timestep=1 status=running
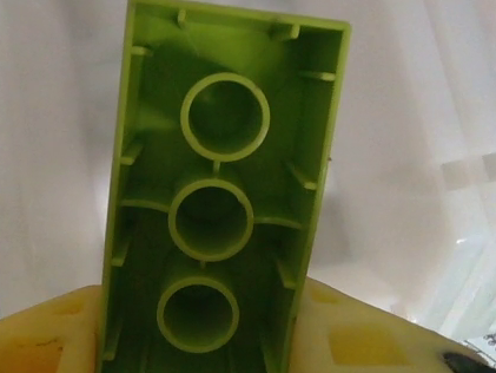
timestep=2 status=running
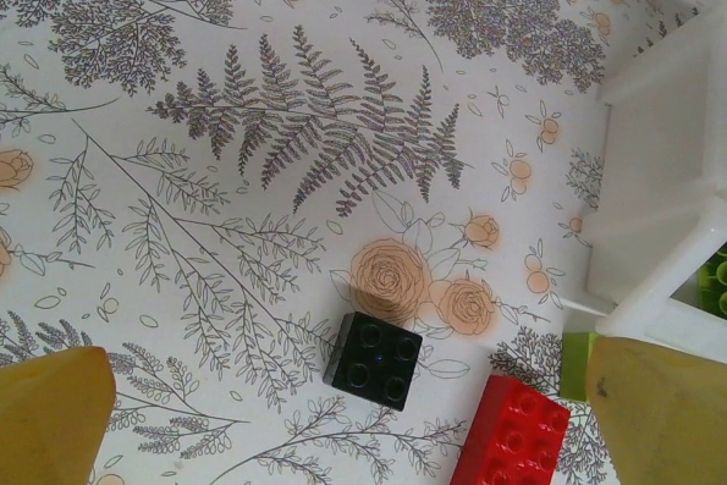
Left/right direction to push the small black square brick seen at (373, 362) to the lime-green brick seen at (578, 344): right.
